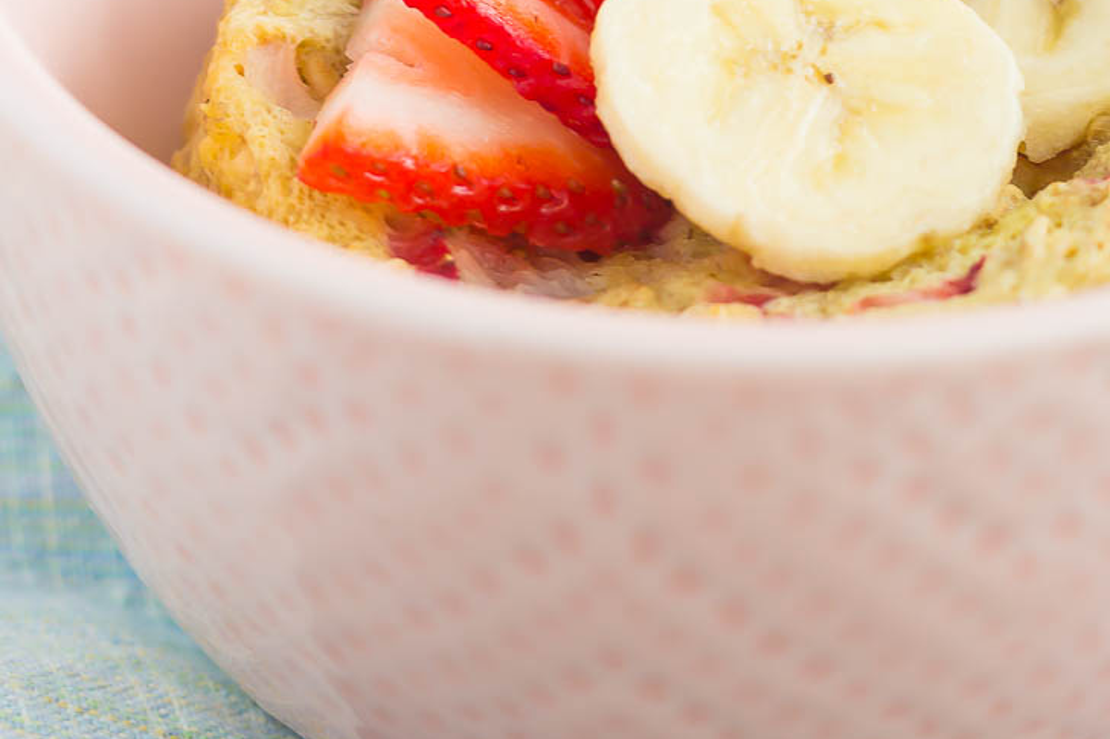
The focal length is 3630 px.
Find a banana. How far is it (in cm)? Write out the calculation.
Pixel: (804, 93)
Opposite edges: (598, 19), (1010, 174)
Span in pixels = sqrt((1010 - 598)^2 + (174 - 19)^2) = 440 px
Real span: about 2.9 cm
Depth = focal length * real span / span in pixels = 3630 * 2.9 / 440 = 23.9 cm
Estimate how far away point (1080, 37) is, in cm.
25.5
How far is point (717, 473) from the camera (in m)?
0.203
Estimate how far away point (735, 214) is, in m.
0.235
